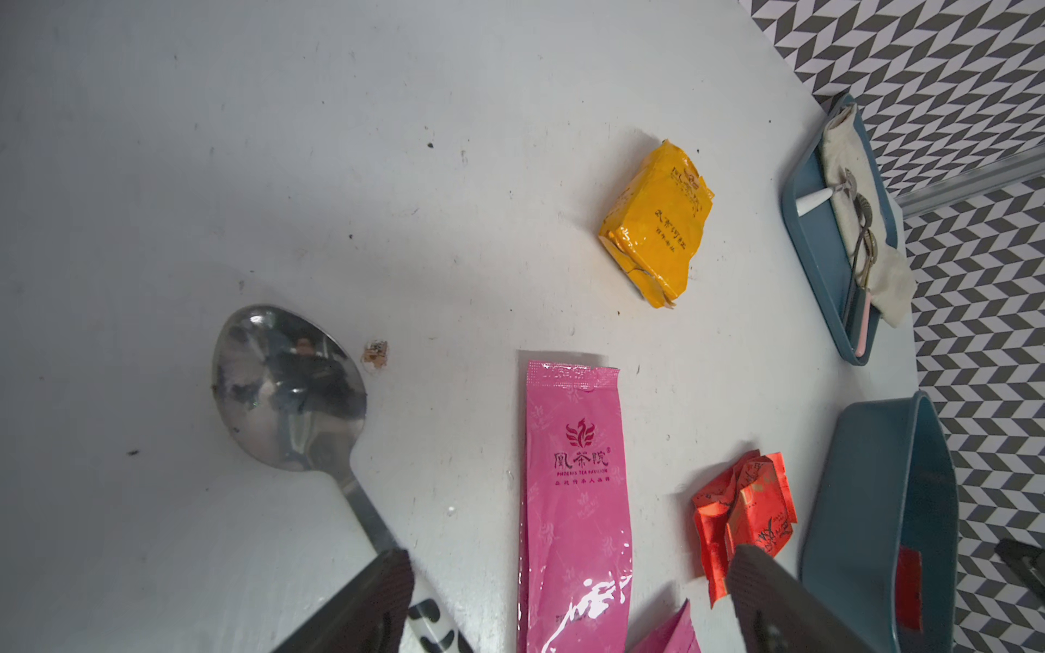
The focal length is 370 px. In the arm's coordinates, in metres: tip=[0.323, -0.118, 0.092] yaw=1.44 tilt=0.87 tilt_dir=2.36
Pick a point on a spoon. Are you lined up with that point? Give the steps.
Spoon: at (288, 388)
Spot straight below the gripper: (434, 492)
Gap right in the picture ≈ -0.056 m
Gap up in the picture ≈ 0.039 m
Picture right, in the arm's axes = (cos(yaw), sin(yaw)) = (cos(1.44), sin(1.44)) = (0.130, 0.991)
Picture up, in the arm's axes = (-sin(yaw), cos(yaw)) = (-0.991, 0.130)
Move = gap right × picture right + gap up × picture up = -0.056 × (0.130, 0.991) + 0.039 × (-0.991, 0.130) = (-0.046, -0.050) m
Goal = tip + move = (0.323, -0.118) + (-0.046, -0.050) = (0.277, -0.168) m
Distance to move = √((-0.046)² + (-0.050)²) = 0.068 m
Lined up (within 0.02 m)? 0.068 ≥ 0.02, so no
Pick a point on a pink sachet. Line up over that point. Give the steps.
Pink sachet: at (575, 542)
Spot straight below the gripper: (434, 492)
Gap right in the picture ≈ 0.068 m
Gap up in the picture ≈ -0.027 m
Picture right, in the arm's axes = (cos(yaw), sin(yaw)) = (cos(1.44), sin(1.44)) = (0.130, 0.991)
Picture up, in the arm's axes = (-sin(yaw), cos(yaw)) = (-0.991, 0.130)
Move = gap right × picture right + gap up × picture up = 0.068 × (0.130, 0.991) + (-0.027) × (-0.991, 0.130) = (0.036, 0.064) m
Goal = tip + move = (0.323, -0.118) + (0.036, 0.064) = (0.359, -0.054) m
Distance to move = √(0.036² + 0.064²) = 0.073 m
Lined up already (within 0.02 m)? 0.073 ≥ 0.02, so no
